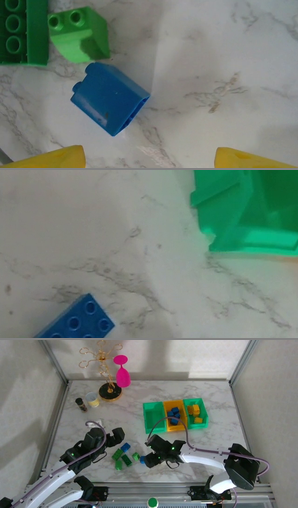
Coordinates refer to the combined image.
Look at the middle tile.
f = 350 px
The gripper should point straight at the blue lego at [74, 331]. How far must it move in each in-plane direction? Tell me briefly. Roughly 5.1 cm to the left and 11.8 cm down.
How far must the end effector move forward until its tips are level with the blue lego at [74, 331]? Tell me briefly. Approx. 9.8 cm.
